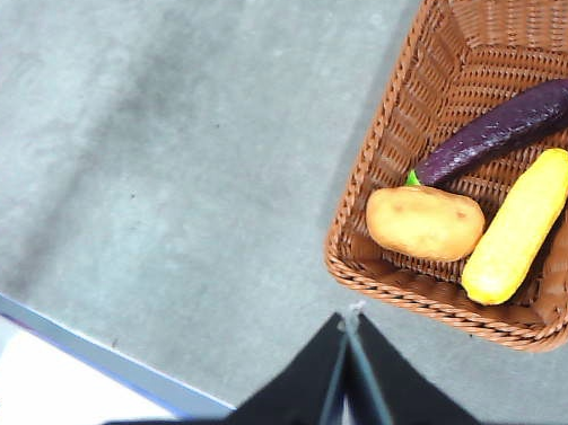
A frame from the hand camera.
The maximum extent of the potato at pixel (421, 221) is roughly 0.089 m.
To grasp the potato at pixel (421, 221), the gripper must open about 0.053 m.
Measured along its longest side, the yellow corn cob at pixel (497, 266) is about 0.133 m.
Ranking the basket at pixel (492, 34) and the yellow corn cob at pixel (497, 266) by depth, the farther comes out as the basket.
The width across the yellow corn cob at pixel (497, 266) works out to 0.038 m.
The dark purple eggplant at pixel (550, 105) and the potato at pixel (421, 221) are 0.137 m apart.
